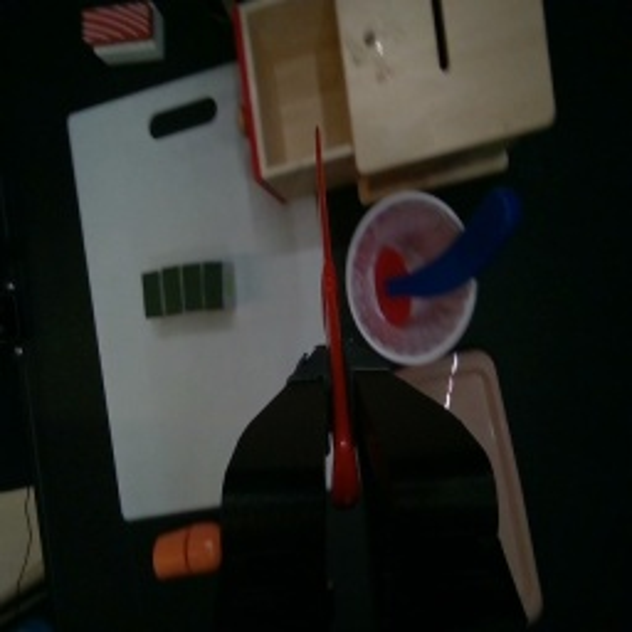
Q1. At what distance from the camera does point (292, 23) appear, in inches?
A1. Roughly 14.1 in.

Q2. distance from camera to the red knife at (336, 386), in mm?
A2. Roughly 113 mm from the viewpoint.

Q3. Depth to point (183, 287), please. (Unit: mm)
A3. About 393 mm.

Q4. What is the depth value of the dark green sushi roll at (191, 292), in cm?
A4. It's about 39.2 cm away.

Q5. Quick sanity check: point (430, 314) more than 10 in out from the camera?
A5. Yes.

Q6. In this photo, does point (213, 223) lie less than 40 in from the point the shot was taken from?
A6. Yes.

